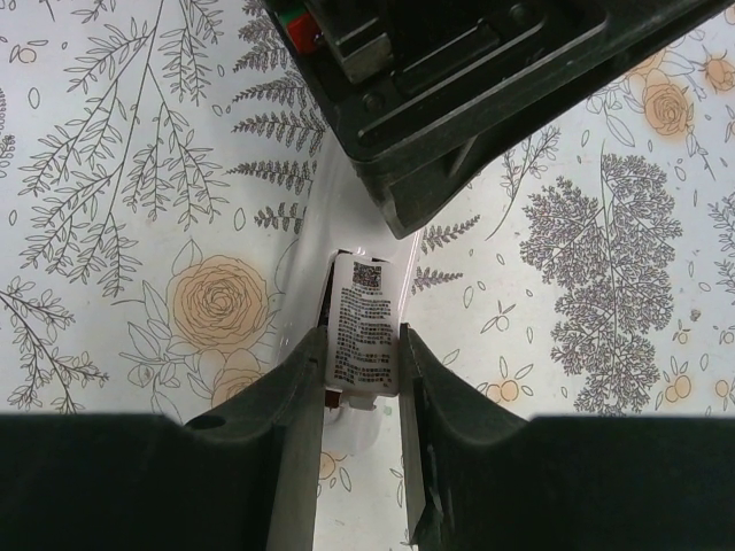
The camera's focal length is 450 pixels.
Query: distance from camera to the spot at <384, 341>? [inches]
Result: 5.9 in.
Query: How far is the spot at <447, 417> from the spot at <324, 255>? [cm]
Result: 10.6 cm.
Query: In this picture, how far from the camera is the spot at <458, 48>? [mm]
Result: 81 mm.
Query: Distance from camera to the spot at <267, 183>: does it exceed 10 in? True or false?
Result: False.
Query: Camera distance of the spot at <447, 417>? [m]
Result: 0.076 m.
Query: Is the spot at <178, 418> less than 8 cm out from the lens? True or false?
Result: False.
